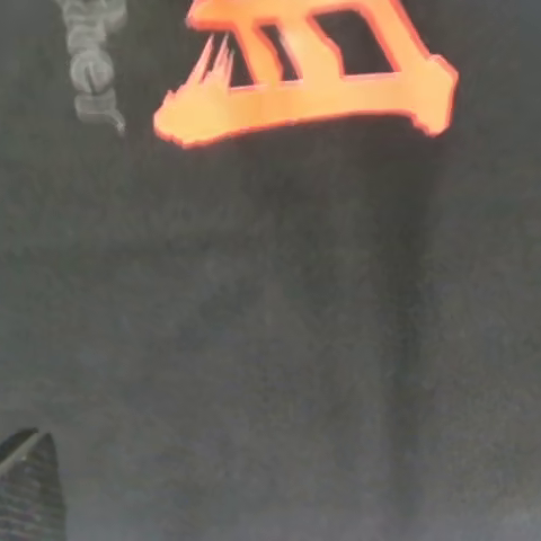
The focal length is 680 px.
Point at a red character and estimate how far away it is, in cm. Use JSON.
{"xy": [303, 79], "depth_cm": 14.5}
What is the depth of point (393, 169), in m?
0.149
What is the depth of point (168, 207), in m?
0.157
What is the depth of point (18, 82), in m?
0.153
